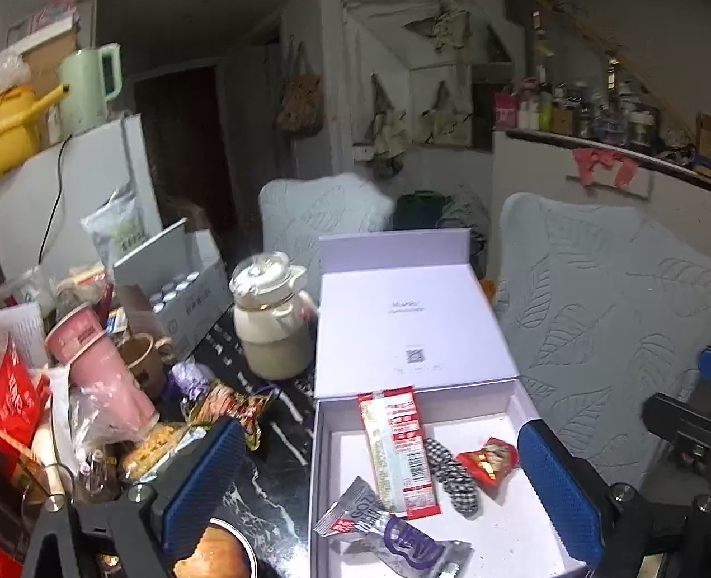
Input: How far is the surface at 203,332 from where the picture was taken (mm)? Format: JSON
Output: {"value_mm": 569}
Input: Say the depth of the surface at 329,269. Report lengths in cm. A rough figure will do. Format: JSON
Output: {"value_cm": 51}
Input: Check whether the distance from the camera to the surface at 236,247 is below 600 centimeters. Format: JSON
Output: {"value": true}
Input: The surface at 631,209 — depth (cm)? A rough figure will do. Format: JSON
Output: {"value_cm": 43}
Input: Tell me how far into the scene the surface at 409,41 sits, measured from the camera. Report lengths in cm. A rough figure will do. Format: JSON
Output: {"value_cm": 182}
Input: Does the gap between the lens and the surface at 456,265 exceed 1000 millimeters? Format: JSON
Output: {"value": false}
